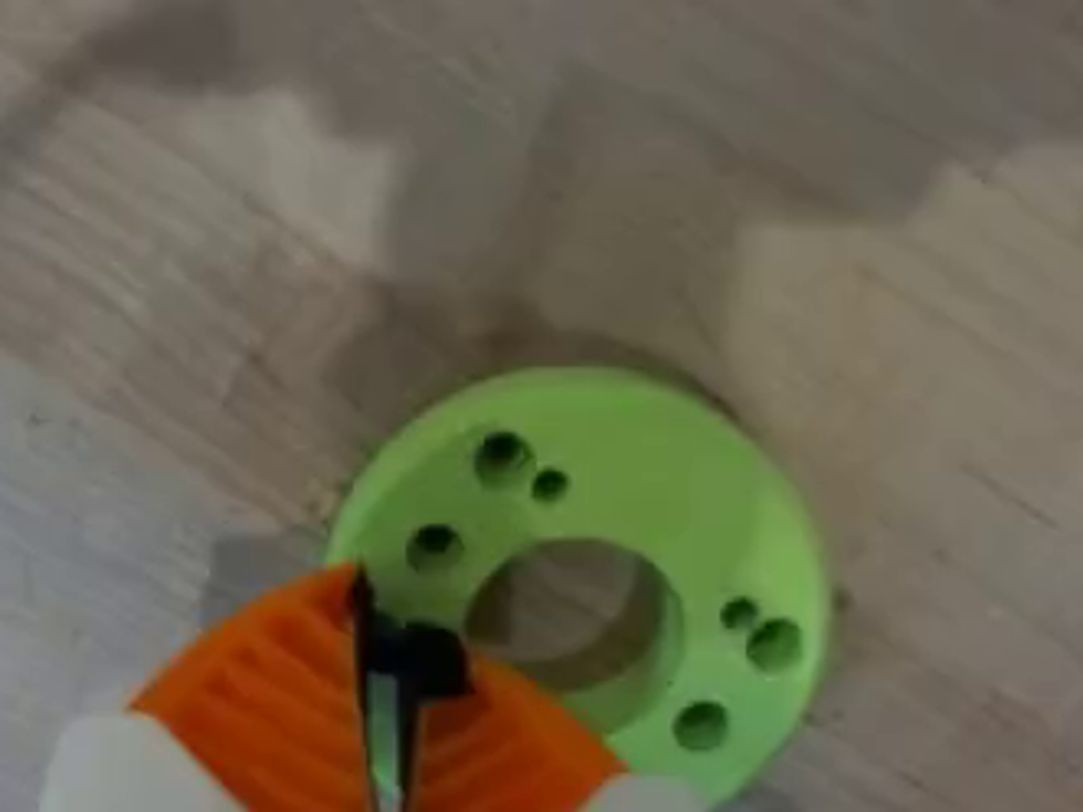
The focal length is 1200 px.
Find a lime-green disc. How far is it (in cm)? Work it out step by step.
Location: (561, 453)
Edges: (412, 423), (817, 677)
Apparent size = √((817 − 412)² + (677 − 423)²) = 478 px
Physical size ≈ 8.0 cm
Depth = focal length × physical size / apparent size = 1200 × 8.0 / 478 = 20.1 cm
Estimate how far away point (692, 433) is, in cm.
19.1
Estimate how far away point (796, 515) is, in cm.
19.4
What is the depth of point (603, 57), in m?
0.190
